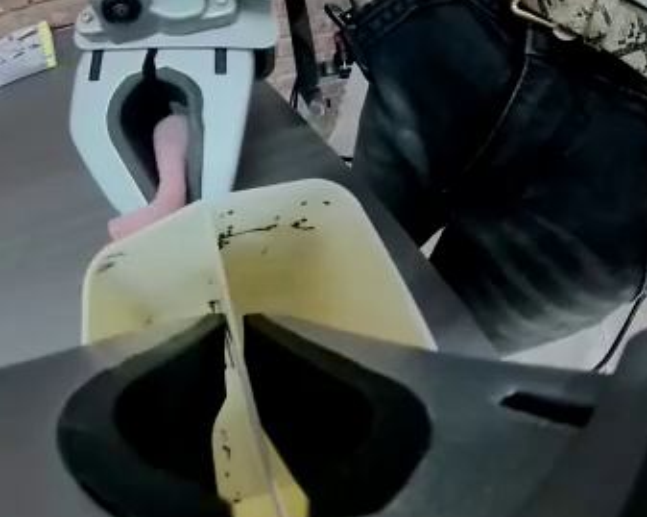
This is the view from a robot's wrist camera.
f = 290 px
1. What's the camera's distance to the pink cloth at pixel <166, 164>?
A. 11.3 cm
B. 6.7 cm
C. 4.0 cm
A
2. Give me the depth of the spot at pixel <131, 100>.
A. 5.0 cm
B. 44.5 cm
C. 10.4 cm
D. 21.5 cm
C
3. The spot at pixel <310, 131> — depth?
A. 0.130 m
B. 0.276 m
B
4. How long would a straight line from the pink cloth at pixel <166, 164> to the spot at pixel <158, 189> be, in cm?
1.3 cm.
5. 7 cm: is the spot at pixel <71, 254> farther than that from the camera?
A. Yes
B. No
A
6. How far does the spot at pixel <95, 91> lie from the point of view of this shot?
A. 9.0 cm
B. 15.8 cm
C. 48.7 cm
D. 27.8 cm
A
